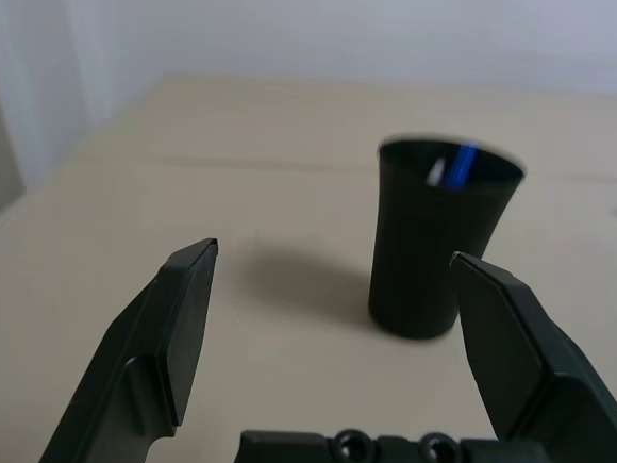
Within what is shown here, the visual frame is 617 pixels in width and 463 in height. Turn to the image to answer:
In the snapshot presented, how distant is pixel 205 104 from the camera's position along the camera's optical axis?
2.464ft

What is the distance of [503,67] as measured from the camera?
945 millimetres

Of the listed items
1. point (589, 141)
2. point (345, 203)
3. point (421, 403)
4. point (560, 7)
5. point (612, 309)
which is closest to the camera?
point (421, 403)

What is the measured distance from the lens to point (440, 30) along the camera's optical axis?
0.91 m

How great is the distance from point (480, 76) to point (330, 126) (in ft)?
1.61

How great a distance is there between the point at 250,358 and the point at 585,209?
40.1 cm

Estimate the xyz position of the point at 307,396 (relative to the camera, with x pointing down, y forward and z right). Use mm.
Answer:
(90, 227, 0)

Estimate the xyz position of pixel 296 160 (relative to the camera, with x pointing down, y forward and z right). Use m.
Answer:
(-0.089, 0.524, -0.016)

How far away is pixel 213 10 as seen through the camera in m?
0.89

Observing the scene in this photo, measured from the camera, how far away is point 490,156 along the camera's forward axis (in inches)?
9.74

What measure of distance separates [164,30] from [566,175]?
32.39 inches

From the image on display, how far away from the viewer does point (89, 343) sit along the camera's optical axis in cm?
25.1

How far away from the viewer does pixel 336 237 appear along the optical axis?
37.0 centimetres

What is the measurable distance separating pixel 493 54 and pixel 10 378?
1024 millimetres

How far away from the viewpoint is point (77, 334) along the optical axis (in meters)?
0.26

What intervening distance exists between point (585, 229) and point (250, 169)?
354mm

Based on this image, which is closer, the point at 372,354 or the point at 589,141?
the point at 372,354

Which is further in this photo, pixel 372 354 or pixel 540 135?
pixel 540 135

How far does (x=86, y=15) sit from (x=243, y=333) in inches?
36.18

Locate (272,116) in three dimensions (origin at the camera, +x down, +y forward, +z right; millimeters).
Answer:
(-191, 698, -60)

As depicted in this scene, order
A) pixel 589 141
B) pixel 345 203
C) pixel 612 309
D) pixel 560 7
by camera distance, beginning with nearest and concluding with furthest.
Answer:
pixel 612 309 → pixel 345 203 → pixel 589 141 → pixel 560 7

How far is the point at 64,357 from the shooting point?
0.24 meters

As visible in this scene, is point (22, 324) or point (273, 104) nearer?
point (22, 324)
